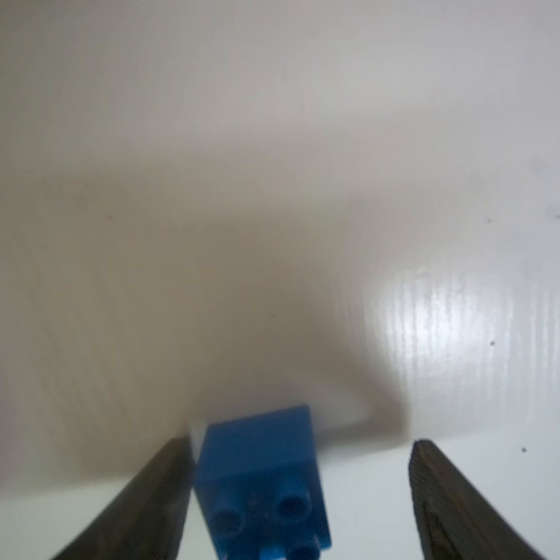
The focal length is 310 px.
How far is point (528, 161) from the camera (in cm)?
7.7
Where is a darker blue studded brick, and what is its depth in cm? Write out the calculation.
Pixel: (256, 483)
Opposite edges: (199, 500), (319, 481)
Apparent size = sqrt((319 - 199)^2 + (500 - 481)^2) = 121 px
Physical size ≈ 3.0 cm
Distance = focal length * physical size / apparent size = 310 * 3.0 / 121 = 7.7 cm
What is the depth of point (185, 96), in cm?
6.8
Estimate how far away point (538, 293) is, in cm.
8.9
